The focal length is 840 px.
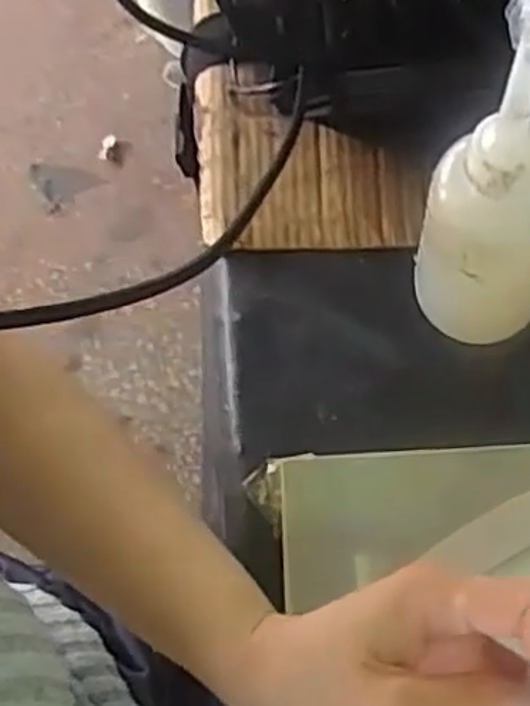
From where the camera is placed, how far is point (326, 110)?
0.446m

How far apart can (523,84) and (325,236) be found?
0.174 metres

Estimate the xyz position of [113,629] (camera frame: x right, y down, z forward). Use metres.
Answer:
(-0.085, 0.155, 0.469)

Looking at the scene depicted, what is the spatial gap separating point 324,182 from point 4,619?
11.89 inches

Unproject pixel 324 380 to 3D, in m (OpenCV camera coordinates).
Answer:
(0.031, 0.015, 0.433)

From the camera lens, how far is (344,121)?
450 millimetres

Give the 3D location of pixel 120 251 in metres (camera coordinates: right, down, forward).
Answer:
(-0.206, -0.138, 1.364)

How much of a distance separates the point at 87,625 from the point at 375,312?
0.756ft

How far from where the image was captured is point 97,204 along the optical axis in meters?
1.380

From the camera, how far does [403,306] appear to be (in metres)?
0.448

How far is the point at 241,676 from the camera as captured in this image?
293mm

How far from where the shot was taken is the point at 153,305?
4.260 ft

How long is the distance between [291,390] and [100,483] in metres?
0.118

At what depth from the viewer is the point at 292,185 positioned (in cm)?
48.7

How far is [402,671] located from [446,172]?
209 mm

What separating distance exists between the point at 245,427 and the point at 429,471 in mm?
97

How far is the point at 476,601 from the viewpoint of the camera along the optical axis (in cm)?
26.7

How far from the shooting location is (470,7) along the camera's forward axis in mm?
434
